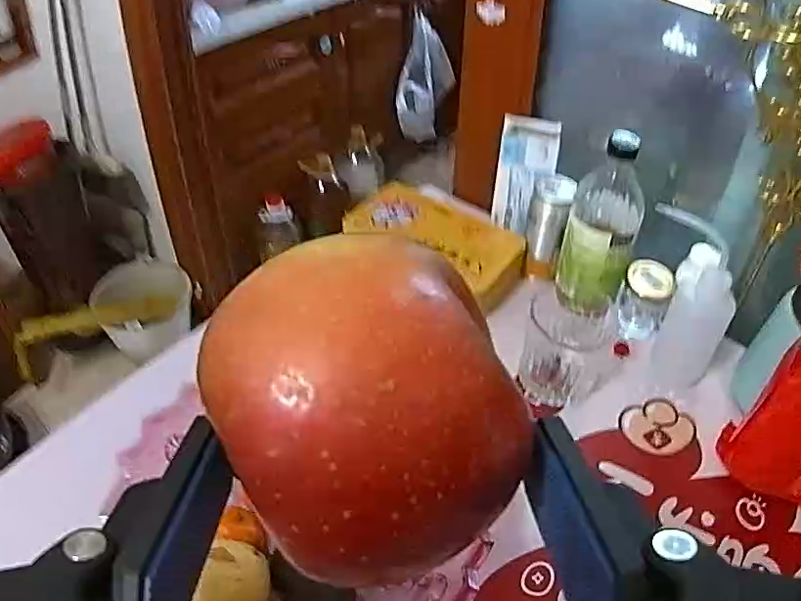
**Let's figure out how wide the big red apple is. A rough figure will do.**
Something like 5cm.

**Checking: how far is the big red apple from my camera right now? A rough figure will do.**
Roughly 9cm from the viewpoint.

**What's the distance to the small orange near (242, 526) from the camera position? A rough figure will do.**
40cm from the camera.

